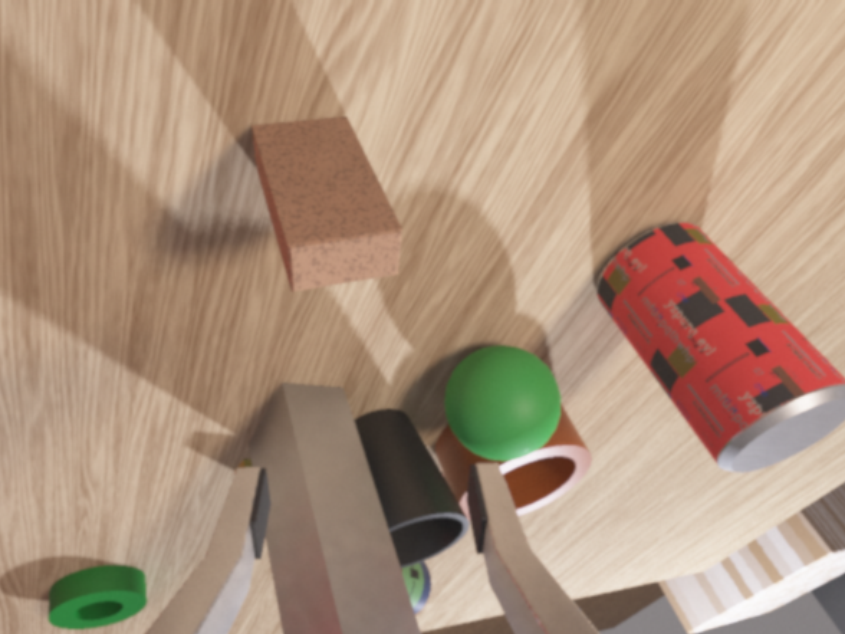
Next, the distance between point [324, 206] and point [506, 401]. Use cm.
17.2
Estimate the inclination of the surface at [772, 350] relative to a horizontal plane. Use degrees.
90
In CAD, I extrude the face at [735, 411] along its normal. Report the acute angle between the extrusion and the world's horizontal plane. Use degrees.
0
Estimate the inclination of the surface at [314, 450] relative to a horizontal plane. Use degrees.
90
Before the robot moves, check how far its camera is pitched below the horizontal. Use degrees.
39
